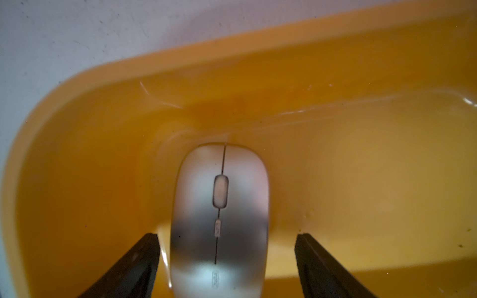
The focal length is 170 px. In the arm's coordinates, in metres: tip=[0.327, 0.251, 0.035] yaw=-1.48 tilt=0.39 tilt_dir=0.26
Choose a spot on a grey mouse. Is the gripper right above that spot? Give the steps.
Grey mouse: at (219, 229)
Where the gripper would land: (233, 244)
Gap right in the picture ≈ -0.007 m
Gap up in the picture ≈ 0.010 m
Picture right, in the arm's axes = (cos(yaw), sin(yaw)) = (cos(-1.48), sin(-1.48)) = (0.091, -0.996)
Picture up, in the arm's axes = (-sin(yaw), cos(yaw)) = (0.996, 0.091)
Move = gap right × picture right + gap up × picture up = -0.007 × (0.091, -0.996) + 0.010 × (0.996, 0.091) = (0.009, 0.008) m
Goal = tip + move = (0.327, 0.251) + (0.009, 0.008) = (0.336, 0.259) m
Length of the move = √(0.009² + 0.008²) = 0.012 m
Lined up (within 0.02 m)? 0.012 < 0.02, so yes
